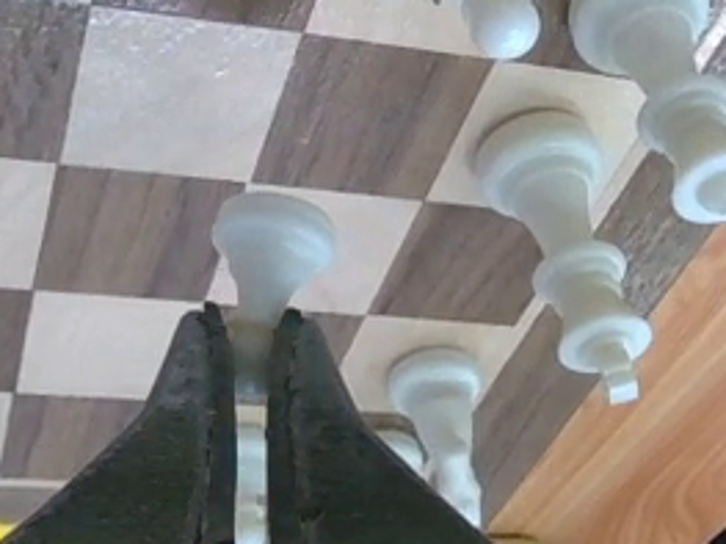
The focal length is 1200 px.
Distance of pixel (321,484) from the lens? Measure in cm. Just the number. 9.2
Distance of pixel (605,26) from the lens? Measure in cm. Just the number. 16.5
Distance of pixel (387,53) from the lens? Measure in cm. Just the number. 17.2
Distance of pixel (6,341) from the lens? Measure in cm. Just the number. 20.9
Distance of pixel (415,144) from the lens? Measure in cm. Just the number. 18.8
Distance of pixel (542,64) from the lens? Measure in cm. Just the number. 17.9
